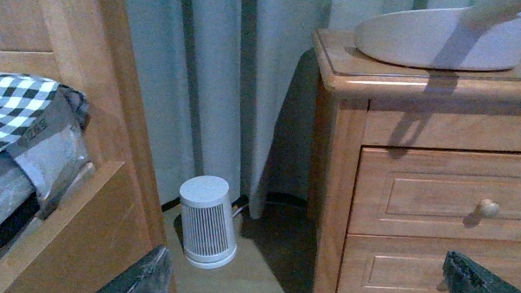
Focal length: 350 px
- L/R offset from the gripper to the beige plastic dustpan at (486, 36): right 23.5 centimetres
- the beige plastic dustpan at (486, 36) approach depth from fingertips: 35.0 centimetres
